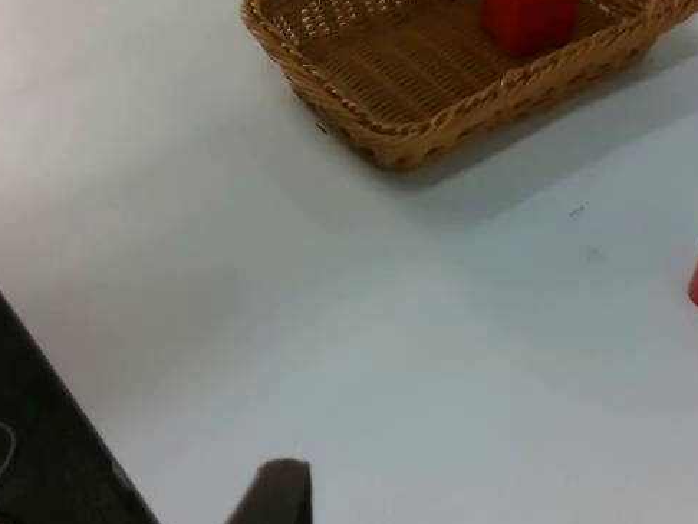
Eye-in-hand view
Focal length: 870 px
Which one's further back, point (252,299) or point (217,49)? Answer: point (217,49)
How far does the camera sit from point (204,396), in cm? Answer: approximately 46.1 cm
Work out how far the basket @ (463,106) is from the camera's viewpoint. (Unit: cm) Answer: approximately 53.2 cm
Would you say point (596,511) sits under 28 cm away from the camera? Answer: no
